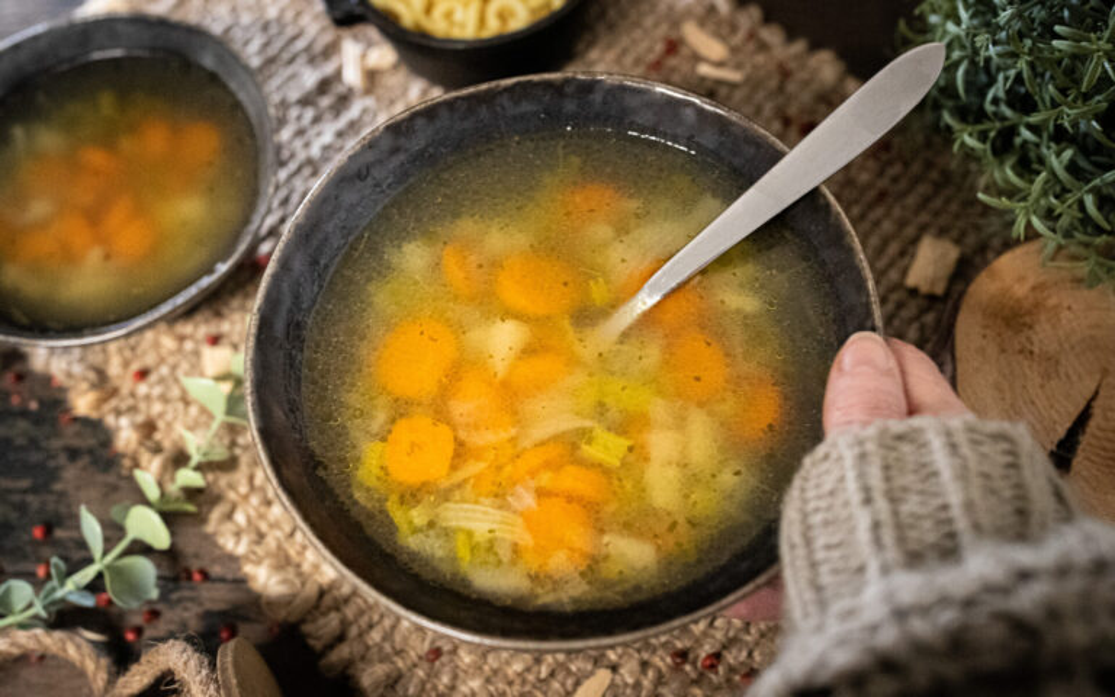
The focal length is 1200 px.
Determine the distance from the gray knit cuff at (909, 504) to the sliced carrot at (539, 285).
Estimated: 13.8cm.
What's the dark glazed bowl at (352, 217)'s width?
About 17.1cm across.
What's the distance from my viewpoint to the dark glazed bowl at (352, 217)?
36.9cm from the camera.
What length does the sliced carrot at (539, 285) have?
Roughly 2.7cm at its longest.
